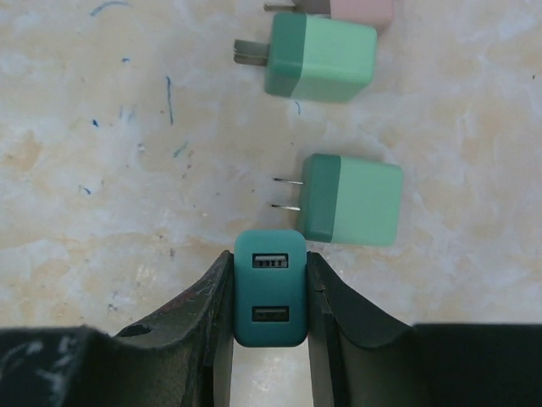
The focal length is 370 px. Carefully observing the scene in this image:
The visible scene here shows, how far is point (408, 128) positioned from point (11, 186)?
0.680 feet

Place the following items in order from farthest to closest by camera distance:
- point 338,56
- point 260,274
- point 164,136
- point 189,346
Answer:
point 164,136 → point 338,56 → point 260,274 → point 189,346

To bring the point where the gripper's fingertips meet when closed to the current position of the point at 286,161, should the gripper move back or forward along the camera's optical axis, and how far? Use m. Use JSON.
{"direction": "forward", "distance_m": 0.045}

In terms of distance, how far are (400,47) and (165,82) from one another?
126 millimetres

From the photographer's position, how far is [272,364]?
196 millimetres

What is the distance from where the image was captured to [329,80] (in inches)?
6.16

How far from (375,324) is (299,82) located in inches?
4.68

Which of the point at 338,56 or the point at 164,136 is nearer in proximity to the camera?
the point at 338,56

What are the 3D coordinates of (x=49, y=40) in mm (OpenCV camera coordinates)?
(-110, -81, 185)

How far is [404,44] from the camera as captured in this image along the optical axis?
195 mm

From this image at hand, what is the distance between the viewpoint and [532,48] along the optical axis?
200 millimetres

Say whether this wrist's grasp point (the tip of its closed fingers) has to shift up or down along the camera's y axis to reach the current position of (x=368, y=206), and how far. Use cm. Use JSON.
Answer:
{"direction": "up", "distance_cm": 2.0}

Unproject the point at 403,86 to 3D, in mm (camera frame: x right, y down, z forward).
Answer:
(72, -63, 196)

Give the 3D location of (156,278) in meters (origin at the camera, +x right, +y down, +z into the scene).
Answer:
(-0.059, 0.039, 0.191)

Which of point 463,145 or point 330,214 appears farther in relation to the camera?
point 463,145

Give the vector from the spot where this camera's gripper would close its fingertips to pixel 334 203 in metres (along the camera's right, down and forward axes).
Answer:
(0.027, -0.021, 0.018)

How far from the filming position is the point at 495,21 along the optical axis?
0.20 m

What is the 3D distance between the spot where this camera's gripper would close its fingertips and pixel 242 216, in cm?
4.9

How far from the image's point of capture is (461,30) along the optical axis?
0.647 feet

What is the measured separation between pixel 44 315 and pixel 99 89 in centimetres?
11.8

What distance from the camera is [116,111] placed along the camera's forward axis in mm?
188

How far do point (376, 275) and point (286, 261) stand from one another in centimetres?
9.3

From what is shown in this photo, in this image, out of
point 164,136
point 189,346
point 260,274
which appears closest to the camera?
point 189,346

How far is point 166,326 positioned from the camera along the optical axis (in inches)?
2.85

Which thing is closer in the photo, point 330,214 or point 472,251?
point 330,214

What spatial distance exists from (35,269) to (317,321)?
0.533 feet

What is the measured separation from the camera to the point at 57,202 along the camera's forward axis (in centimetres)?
18.8
